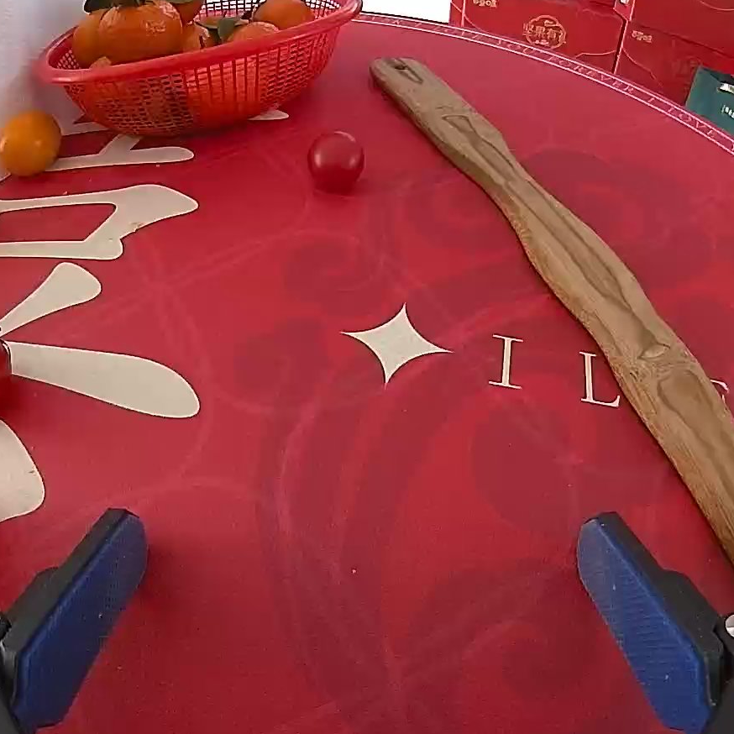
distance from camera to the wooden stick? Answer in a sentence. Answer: That's 5.1 in.
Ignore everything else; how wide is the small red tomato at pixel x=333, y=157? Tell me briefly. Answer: roughly 0.8 in
